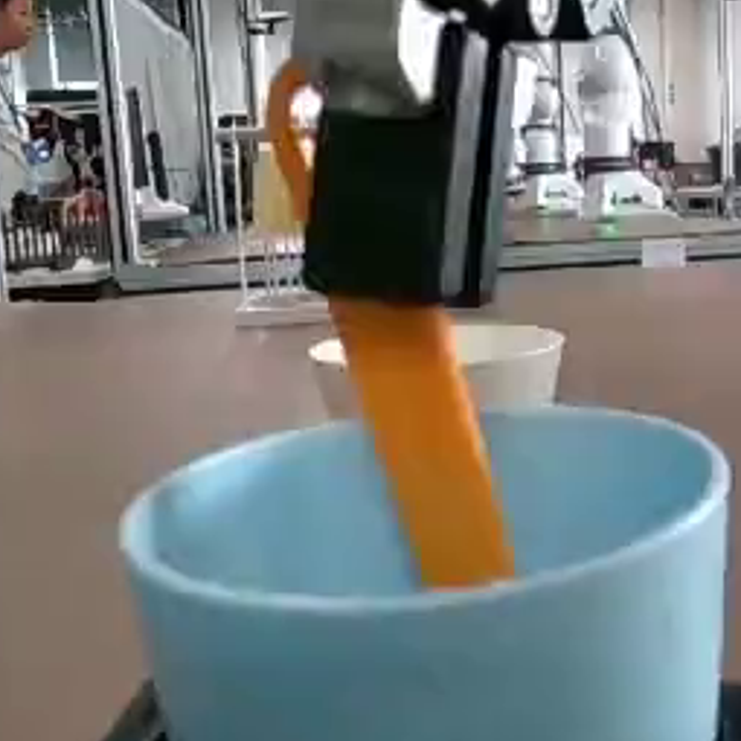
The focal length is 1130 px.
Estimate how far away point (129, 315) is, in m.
1.129
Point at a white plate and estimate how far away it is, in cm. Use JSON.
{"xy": [498, 364], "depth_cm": 48.6}
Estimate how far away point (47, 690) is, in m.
0.288
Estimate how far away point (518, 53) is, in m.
0.153
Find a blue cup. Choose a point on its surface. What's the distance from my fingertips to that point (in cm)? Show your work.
Where the fingertips would meet: at (459, 718), depth: about 15.6 cm
Blue cup: at (446, 733), depth: about 10.0 cm
Forward = object depth - fingertip depth = 10.0 - 15.6 = -5.6 cm
Right of the fingertips: about 0.2 cm
Down from the fingertips: about -1.7 cm
Straight-line distance = sqrt(forward^2 + right^2 + down^2) = sqrt((-5.6)^2 + 0.2^2 + (-1.7)^2) = 5.9 cm
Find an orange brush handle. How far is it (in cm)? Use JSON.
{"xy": [422, 428], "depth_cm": 14.6}
